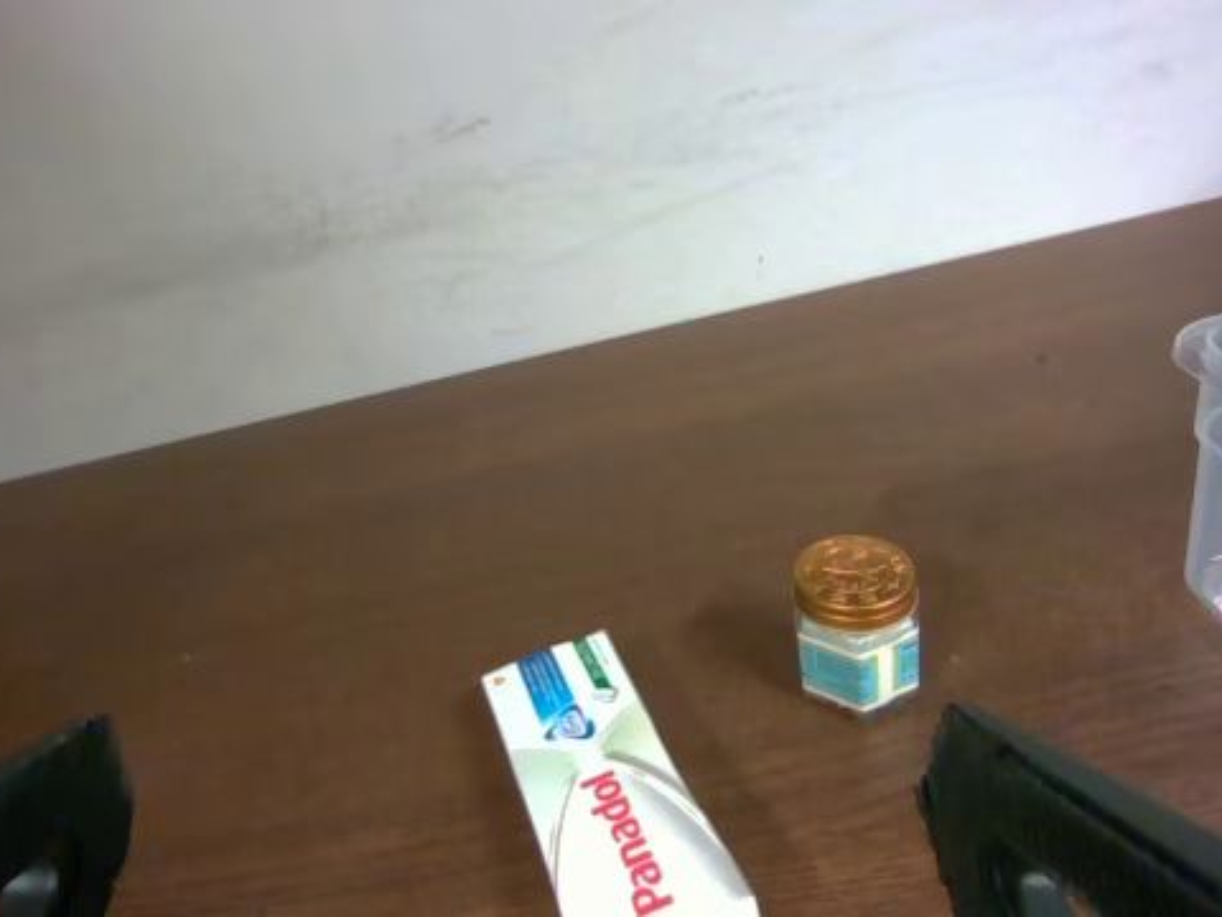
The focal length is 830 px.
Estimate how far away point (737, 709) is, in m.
0.31
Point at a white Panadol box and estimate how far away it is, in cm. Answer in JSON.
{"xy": [637, 857], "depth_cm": 23.4}
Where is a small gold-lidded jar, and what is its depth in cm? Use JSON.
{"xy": [851, 571], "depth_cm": 27.7}
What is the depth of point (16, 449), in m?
0.68
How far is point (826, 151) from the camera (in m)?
0.57
